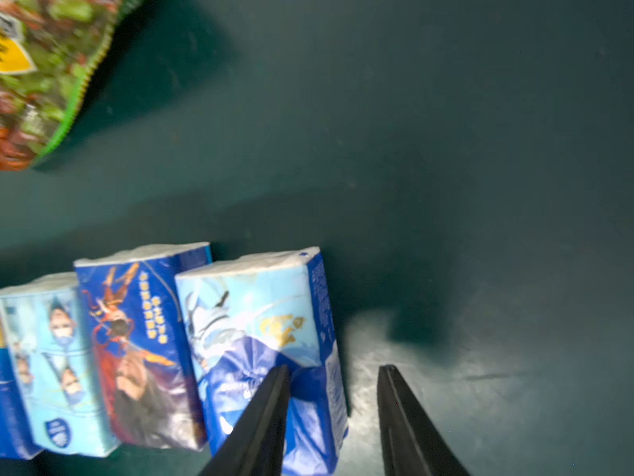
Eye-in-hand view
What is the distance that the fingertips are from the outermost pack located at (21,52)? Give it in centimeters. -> That's about 16.5 centimeters.
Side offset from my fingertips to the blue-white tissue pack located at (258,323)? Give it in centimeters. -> 2.2 centimeters to the left, approximately.
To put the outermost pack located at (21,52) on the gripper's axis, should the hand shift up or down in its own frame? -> Move the gripper up.
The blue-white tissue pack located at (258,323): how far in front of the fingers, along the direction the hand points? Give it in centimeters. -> 0.6 centimeters in the pointing direction.
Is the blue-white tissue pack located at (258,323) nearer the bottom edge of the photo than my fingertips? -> No.
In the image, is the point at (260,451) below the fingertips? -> Yes.
